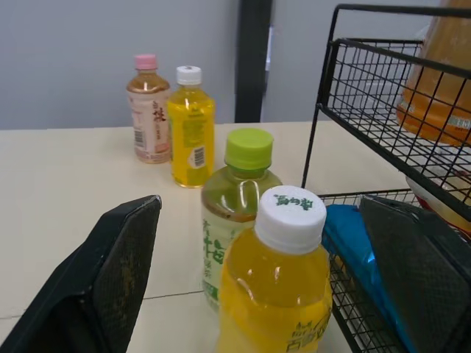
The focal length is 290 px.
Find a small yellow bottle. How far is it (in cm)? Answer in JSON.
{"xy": [192, 108], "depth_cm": 34.1}
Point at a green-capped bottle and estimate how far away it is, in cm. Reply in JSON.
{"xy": [231, 194], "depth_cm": 18.6}
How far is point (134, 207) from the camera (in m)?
0.08
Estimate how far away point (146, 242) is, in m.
0.09
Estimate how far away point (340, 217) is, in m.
0.26
